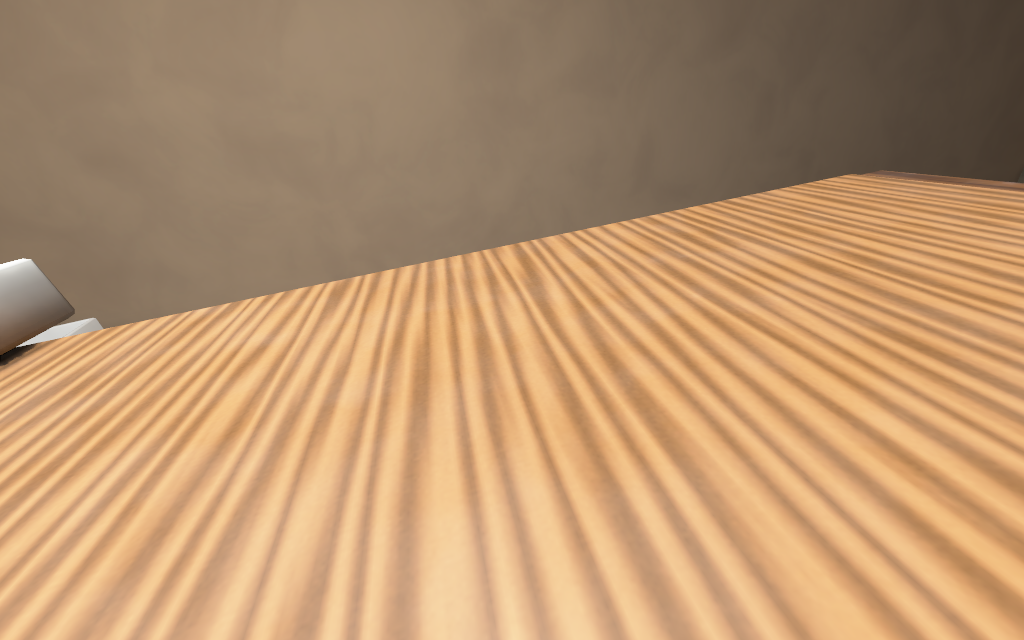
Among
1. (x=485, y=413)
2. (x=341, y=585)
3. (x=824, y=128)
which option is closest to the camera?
(x=341, y=585)

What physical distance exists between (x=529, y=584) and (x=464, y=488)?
42 mm

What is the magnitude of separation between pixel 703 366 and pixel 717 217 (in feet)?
0.85

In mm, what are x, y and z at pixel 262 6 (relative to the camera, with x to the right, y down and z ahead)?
(-968, -1216, 1517)

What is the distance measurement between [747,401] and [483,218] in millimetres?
2002

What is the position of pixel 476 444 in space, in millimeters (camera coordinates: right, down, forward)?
(-15, 52, 164)

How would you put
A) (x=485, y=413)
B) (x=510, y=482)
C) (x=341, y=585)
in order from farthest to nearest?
(x=485, y=413) > (x=510, y=482) > (x=341, y=585)

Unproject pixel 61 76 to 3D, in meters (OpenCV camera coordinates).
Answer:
(-1.695, -0.916, 1.471)

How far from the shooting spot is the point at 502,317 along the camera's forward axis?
0.26 metres

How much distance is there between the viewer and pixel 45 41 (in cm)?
142.3

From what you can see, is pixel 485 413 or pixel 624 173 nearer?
pixel 485 413

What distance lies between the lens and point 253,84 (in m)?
1.61

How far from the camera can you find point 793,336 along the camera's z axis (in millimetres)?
199

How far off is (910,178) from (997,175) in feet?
12.94

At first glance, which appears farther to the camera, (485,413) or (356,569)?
(485,413)

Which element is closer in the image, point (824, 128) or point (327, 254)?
point (327, 254)

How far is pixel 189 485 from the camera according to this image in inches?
6.53

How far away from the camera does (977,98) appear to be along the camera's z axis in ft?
8.07

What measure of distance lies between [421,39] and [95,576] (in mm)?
2026

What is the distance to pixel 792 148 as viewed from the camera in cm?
231.1

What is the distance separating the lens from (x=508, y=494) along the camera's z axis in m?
0.14

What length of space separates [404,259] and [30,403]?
6.142ft

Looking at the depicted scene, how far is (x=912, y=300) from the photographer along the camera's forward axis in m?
0.21
